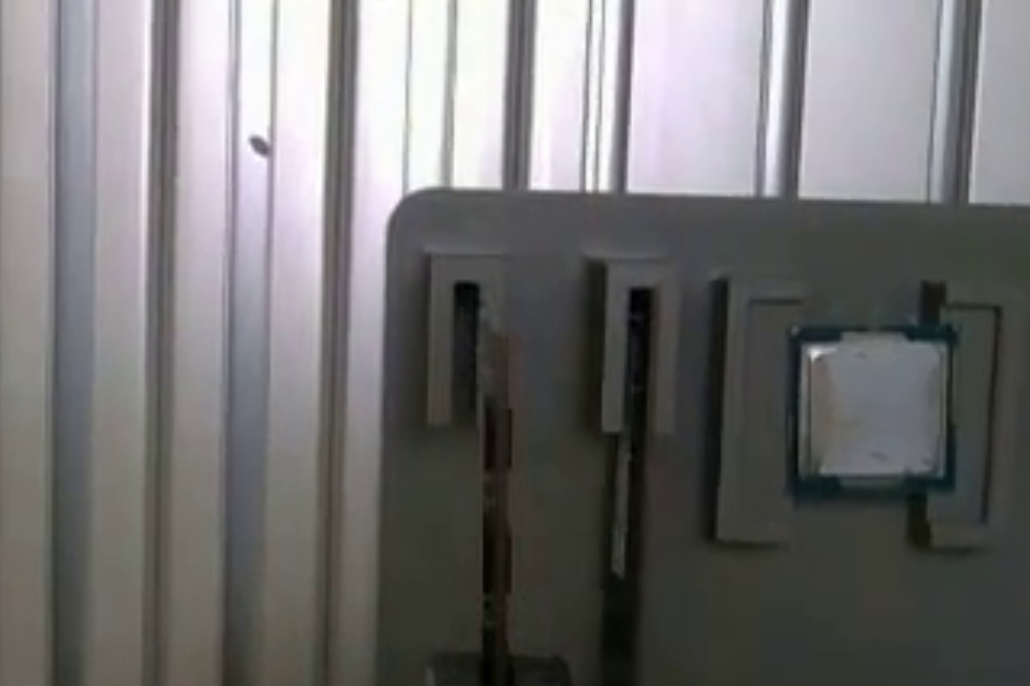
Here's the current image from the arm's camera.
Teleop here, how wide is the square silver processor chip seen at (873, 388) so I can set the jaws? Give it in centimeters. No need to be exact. 3 cm.
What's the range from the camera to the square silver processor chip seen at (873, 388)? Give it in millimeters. 271 mm.
